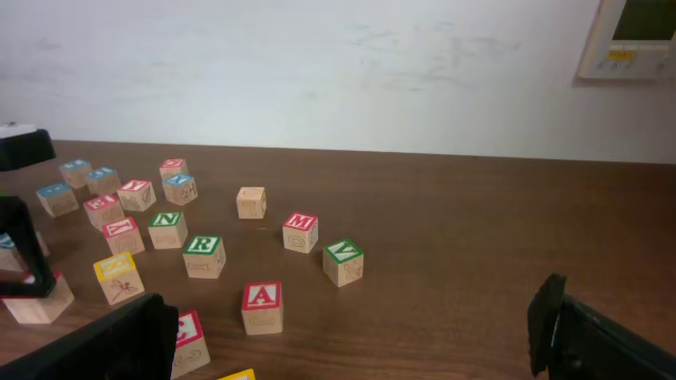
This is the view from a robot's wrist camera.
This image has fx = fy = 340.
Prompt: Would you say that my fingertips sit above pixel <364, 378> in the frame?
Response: Yes

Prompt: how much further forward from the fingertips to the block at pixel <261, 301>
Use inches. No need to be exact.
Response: 6 in

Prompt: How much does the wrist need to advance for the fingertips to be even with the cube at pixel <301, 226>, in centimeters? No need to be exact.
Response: 25 cm

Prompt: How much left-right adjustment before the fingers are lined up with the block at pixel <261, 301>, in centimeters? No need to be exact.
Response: 6 cm left

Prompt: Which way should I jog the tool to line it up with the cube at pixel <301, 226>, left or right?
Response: Left

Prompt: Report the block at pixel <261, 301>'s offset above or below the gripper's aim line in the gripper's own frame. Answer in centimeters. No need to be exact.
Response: 13 cm down

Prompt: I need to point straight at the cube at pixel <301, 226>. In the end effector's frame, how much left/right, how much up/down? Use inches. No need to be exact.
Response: 1 in left and 5 in down

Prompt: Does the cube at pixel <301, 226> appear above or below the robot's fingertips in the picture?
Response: Above

